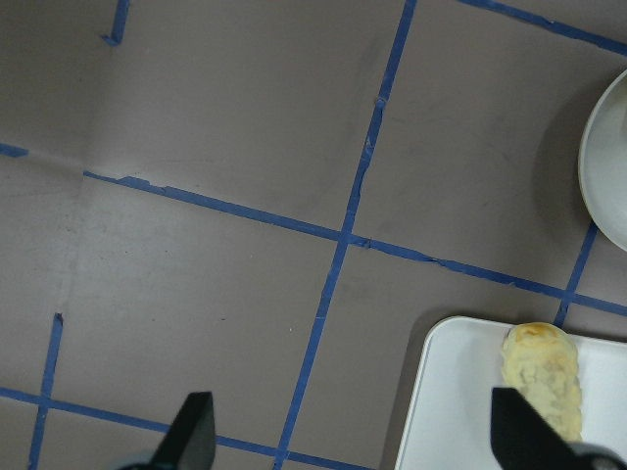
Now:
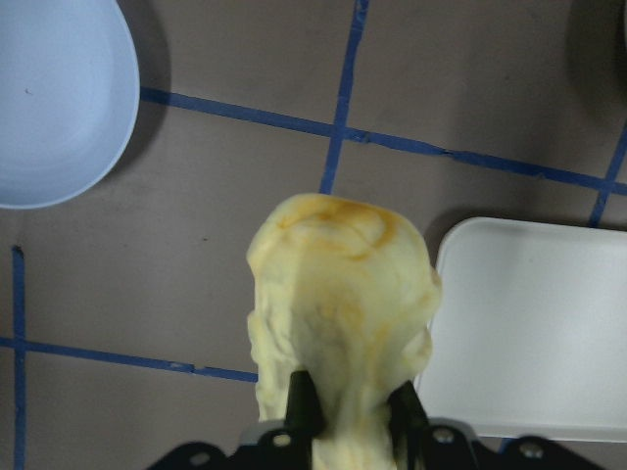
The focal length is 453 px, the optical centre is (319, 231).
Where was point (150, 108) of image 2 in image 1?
[190, 207]
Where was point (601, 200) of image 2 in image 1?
[563, 307]
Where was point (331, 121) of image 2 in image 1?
[339, 229]
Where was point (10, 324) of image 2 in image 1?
[39, 383]
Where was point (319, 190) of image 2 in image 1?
[325, 283]
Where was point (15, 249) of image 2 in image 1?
[56, 316]
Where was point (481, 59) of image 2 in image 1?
[464, 188]
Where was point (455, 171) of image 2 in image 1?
[440, 276]
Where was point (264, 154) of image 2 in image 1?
[281, 251]
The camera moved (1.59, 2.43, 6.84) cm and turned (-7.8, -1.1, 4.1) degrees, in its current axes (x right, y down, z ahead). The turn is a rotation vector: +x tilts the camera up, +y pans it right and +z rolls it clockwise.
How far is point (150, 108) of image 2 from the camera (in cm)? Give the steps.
Match in image 1: (190, 207)
Lens distortion: small
With the camera's turn undone = (190, 207) rotated by (7.8, 1.1, -4.1) degrees = (194, 154)
Shift in y = 154 - 108 = 46 px
Pixels from centre = 154 - 231 = -77 px
Depth = (focal length · move down - pixels from centre · move ahead) / shift = (453 · 2.43 - (-77) · 6.84) / 46 = (1100.79 - (-526.68)) / 46 = 1627.47 / 46 = 35.4 cm
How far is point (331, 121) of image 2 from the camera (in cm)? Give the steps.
Match in image 1: (339, 229)
Lens distortion: small
With the camera's turn undone = (339, 229) rotated by (7.8, 1.1, -4.1) degrees = (346, 165)
Shift in y = 165 - 121 = 44 px
Pixels from centre = 165 - 231 = -66 px
Depth = (focal length · move down - pixels from centre · move ahead) / shift = (453 · 2.43 - (-66) · 6.84) / 44 = (1100.79 - (-451.44)) / 44 = 1552.23 / 44 = 35.3 cm
